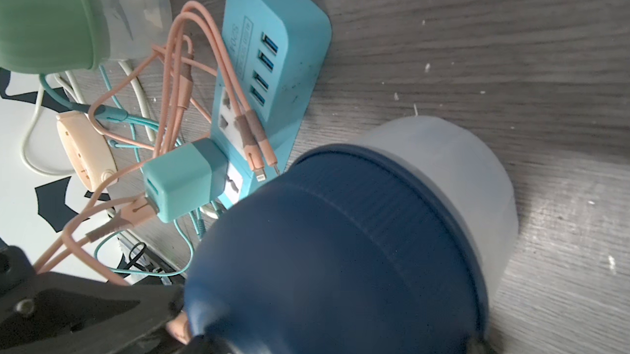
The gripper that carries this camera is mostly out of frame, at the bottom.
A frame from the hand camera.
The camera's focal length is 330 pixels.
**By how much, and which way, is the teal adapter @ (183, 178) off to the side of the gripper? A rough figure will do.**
11 centimetres to the left

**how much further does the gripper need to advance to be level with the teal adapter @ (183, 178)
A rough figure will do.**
approximately 12 centimetres

